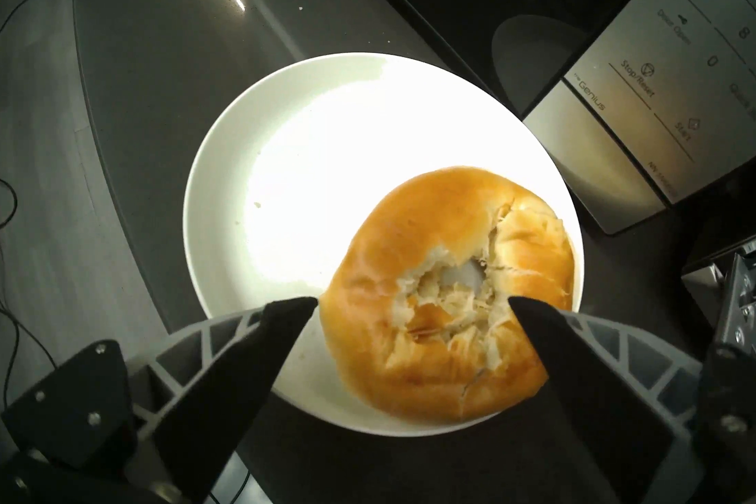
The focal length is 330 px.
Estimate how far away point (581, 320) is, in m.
0.09
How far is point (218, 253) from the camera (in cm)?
12.2
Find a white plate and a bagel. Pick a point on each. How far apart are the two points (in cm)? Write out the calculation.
White plate: pixel (292, 169), depth ≈ 15.4 cm
Bagel: pixel (422, 345), depth ≈ 10.4 cm
Difference across the image ≈ 8.7 cm
Depth difference = 15.4 - 10.4 = 5.0 cm
Total distance = √(difference across the image² + depth difference²) = √(8.7² + 5.0²) = 10.0 cm
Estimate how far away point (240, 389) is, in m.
0.07
